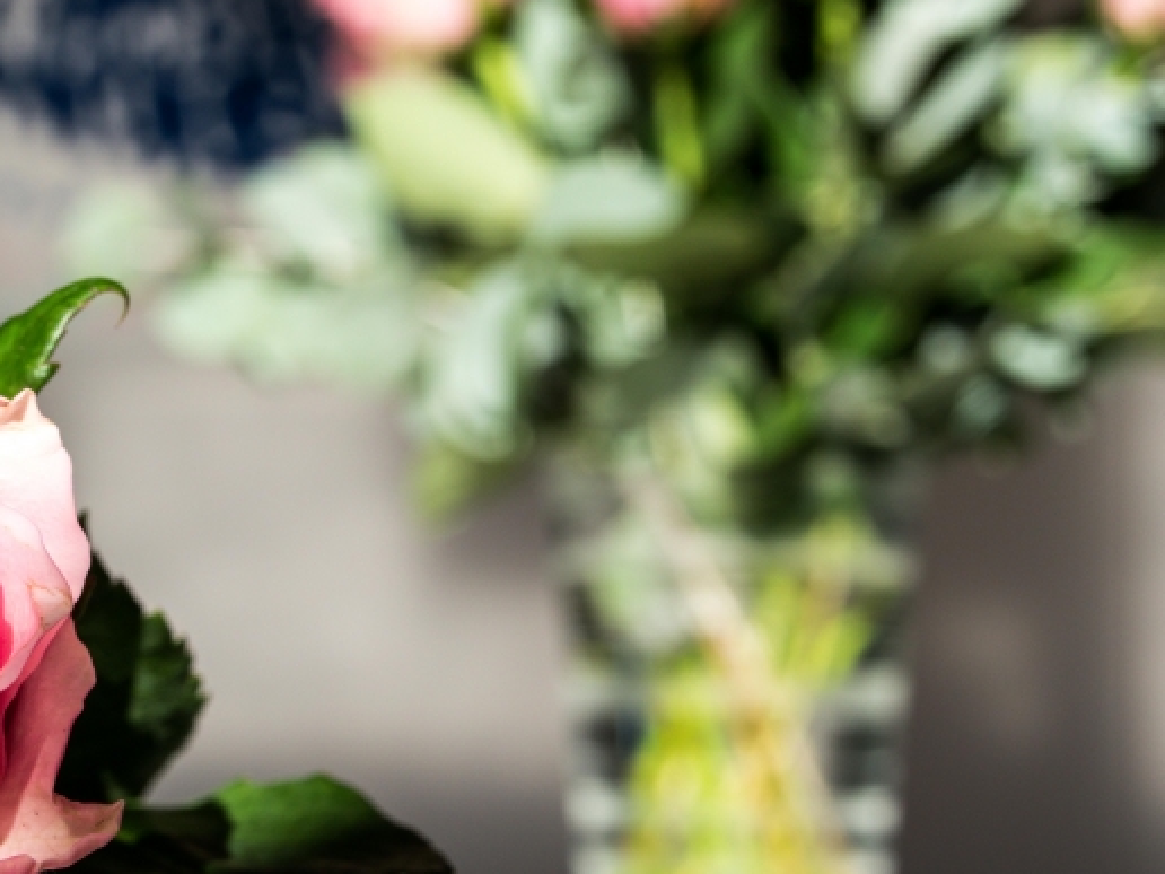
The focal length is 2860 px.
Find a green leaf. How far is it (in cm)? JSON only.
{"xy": [278, 859], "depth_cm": 32.7}
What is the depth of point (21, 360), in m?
0.308
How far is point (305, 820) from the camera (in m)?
0.334
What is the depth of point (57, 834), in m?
0.290
